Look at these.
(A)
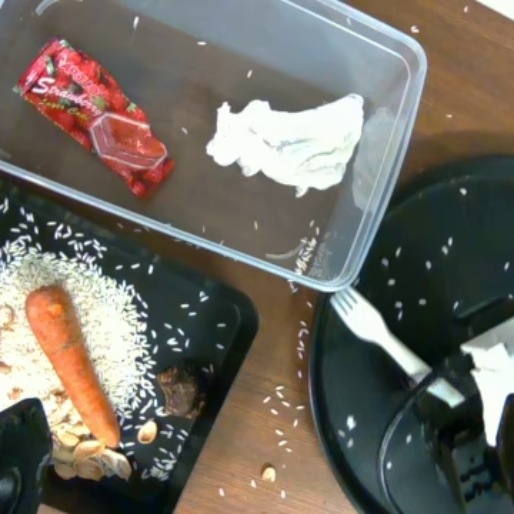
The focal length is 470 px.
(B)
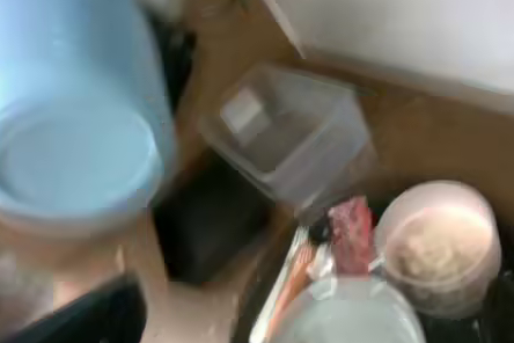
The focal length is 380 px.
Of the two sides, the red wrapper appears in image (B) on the right.
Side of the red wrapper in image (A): left.
